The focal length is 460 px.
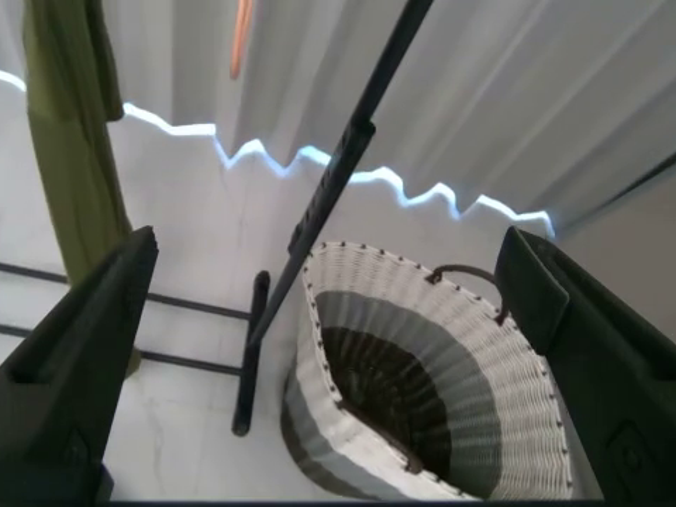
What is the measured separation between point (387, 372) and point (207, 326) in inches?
18.16

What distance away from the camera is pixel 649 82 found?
1212mm

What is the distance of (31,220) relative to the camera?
108.8 centimetres

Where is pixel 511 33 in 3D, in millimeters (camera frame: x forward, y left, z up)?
(1066, -392, 502)

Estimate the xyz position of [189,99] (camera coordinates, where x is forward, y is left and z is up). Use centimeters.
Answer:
(129.5, 43.9, 45.4)

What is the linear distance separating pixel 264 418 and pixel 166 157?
0.807m

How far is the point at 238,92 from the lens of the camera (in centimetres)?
122.0

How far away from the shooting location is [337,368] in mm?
1157

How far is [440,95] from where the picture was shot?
4.092 feet

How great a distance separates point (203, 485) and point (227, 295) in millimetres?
451

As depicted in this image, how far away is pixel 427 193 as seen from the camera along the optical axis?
1.606 metres

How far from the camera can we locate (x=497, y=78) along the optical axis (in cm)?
116.8

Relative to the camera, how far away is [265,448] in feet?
3.332

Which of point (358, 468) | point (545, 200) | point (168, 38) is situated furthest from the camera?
point (545, 200)

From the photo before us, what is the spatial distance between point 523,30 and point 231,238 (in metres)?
0.874

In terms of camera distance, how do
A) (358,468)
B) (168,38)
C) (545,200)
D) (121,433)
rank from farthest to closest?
1. (545,200)
2. (168,38)
3. (121,433)
4. (358,468)

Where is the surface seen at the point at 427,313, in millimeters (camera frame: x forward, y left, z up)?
(917, -173, -118)

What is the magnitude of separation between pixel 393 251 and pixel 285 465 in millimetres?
710

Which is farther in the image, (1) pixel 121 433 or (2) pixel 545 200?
(2) pixel 545 200

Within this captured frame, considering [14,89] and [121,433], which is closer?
[121,433]

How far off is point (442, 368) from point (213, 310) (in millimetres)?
565

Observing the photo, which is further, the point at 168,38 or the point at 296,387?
the point at 168,38

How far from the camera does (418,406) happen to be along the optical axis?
1.077 m
